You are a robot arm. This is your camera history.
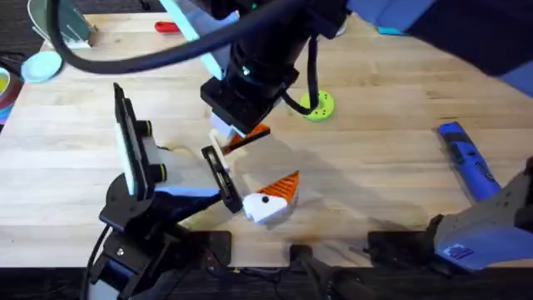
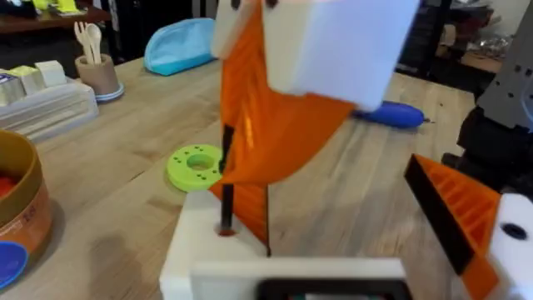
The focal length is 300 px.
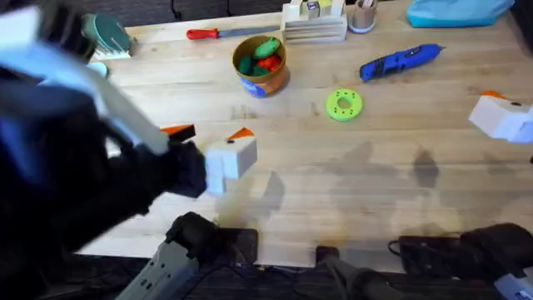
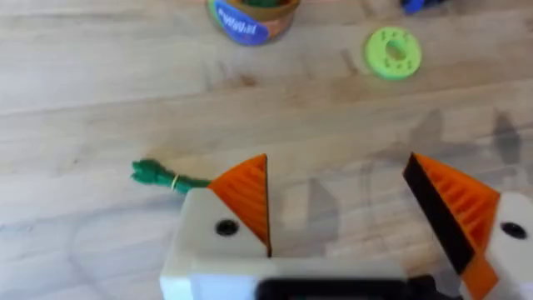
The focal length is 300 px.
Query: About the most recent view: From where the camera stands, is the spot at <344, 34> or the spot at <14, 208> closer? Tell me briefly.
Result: I'd say the spot at <14, 208>.
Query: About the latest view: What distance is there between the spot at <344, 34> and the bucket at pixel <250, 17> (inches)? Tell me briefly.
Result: 7.4 inches
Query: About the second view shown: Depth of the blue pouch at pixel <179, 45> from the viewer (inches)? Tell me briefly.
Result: 27.2 inches.
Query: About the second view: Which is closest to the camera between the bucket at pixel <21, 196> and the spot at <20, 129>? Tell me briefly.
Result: It's the bucket at pixel <21, 196>.
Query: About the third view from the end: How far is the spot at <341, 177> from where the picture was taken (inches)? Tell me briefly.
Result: The camera is 18.0 inches from the spot at <341, 177>.
